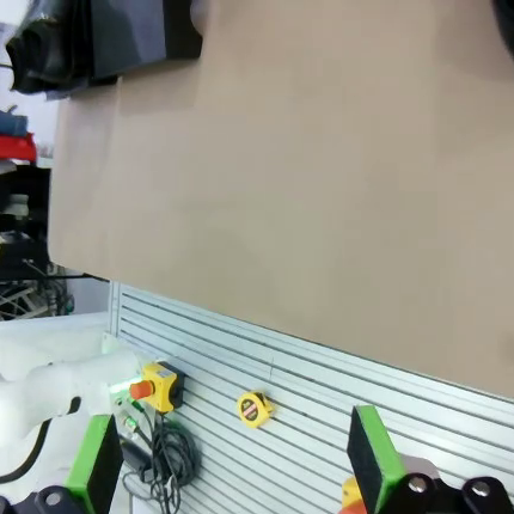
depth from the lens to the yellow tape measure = 718 millimetres
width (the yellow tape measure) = 61 millimetres
